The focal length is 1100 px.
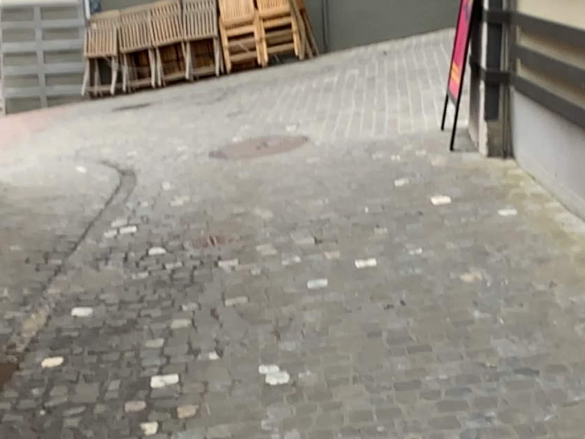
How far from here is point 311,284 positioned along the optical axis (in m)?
4.80

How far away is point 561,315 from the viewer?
4.28 metres

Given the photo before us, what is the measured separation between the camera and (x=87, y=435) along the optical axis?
3682 millimetres

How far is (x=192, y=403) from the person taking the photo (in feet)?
12.5

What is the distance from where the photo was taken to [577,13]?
4.97m

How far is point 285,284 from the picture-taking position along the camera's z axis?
483 cm
